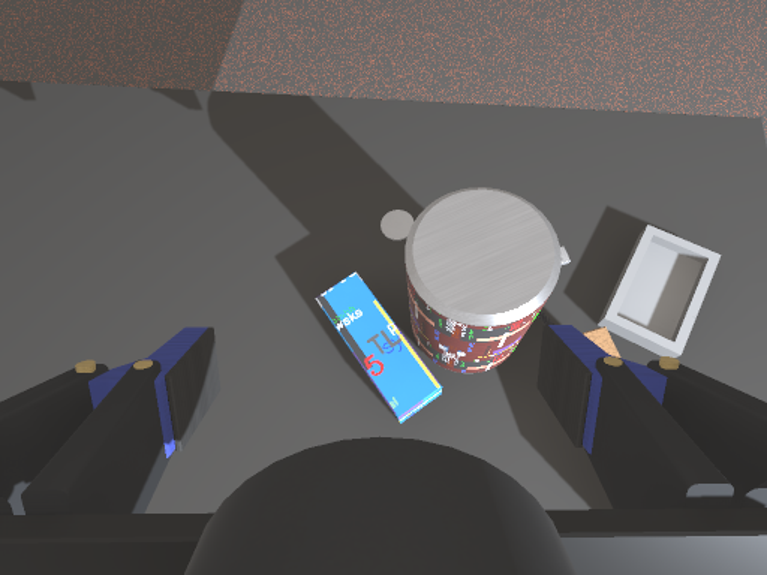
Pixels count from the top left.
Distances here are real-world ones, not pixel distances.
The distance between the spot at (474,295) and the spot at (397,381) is 0.096 meters.
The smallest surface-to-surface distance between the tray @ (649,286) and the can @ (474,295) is 0.050 meters.
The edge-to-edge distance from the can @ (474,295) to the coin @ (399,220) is 0.040 meters.
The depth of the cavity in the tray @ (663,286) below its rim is 0.008 meters.
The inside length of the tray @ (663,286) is 0.066 meters.
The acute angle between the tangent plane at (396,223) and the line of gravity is 90 deg.
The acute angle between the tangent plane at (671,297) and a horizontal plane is 0 deg.
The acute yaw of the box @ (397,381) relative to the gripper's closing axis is 56 deg.
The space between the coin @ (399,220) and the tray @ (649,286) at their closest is 0.143 meters.
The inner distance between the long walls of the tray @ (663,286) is 0.036 meters.
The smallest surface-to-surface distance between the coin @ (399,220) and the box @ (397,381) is 0.042 meters.
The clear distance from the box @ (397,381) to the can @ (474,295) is 0.006 meters.
